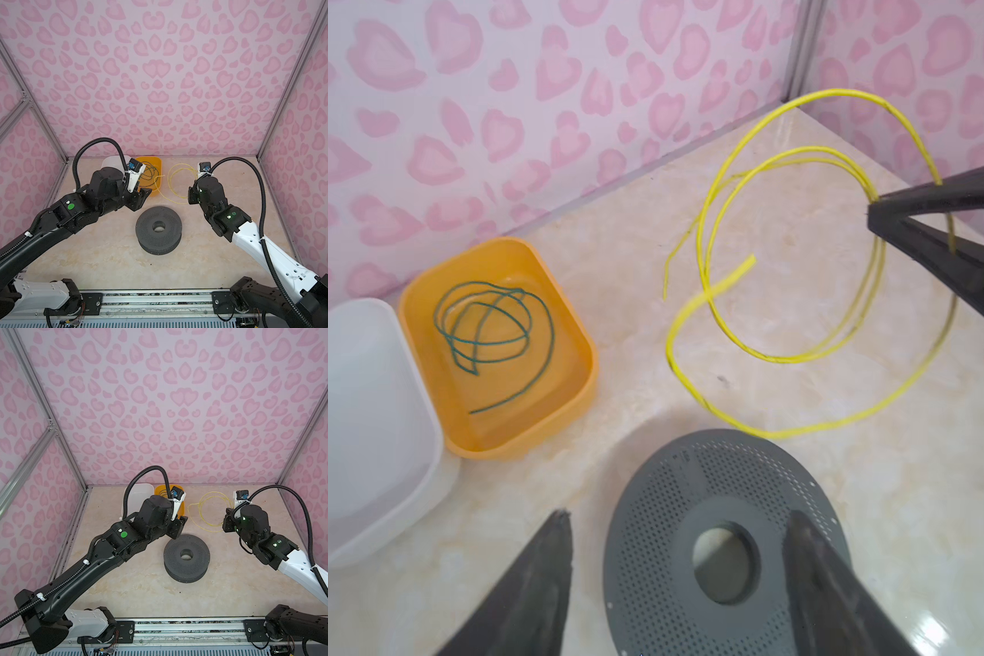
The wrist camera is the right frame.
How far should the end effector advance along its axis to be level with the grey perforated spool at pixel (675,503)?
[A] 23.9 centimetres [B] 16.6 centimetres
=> B
